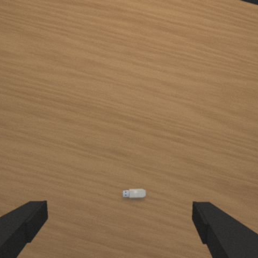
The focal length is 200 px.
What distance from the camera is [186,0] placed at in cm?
48.2

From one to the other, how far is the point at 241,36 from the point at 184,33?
0.440 ft

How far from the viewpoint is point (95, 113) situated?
41.7cm

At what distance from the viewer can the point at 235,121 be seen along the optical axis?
41.9cm

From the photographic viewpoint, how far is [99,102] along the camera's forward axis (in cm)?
42.2

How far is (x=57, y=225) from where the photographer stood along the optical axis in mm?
370

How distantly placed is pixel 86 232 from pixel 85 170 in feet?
0.36

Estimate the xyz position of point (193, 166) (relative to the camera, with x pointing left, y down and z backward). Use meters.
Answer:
(-0.126, 0.074, -0.397)

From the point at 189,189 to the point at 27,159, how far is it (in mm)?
315

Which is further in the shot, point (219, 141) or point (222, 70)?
point (222, 70)

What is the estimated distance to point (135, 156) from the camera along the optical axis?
399 millimetres

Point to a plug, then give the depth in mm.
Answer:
[134, 193], 375 mm

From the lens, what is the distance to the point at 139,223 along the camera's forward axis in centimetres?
37.3

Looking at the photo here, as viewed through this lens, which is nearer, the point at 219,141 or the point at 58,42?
the point at 219,141

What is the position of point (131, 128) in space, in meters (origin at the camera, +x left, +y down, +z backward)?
(-0.005, -0.002, -0.412)

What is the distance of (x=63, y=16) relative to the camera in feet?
1.53

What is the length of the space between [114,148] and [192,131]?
0.534 feet

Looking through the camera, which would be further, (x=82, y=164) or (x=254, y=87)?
(x=254, y=87)
